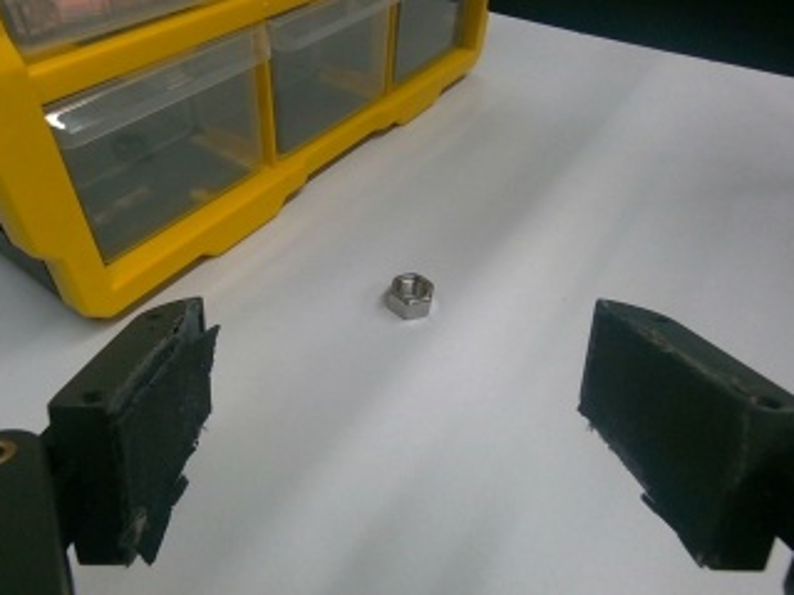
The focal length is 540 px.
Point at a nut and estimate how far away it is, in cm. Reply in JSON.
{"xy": [408, 296], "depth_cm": 27.2}
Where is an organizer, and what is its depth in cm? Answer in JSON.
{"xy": [11, 137], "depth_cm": 18.1}
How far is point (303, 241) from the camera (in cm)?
30.9
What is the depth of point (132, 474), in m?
0.069
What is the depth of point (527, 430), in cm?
22.7
